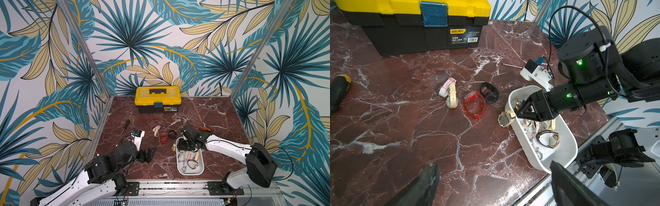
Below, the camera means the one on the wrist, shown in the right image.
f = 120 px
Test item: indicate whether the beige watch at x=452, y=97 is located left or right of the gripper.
Left.
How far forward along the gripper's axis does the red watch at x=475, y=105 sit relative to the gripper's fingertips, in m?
Roughly 0.271 m.
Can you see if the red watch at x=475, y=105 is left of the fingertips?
Yep.
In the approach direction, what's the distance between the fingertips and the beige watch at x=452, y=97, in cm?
Roughly 20.9 cm.
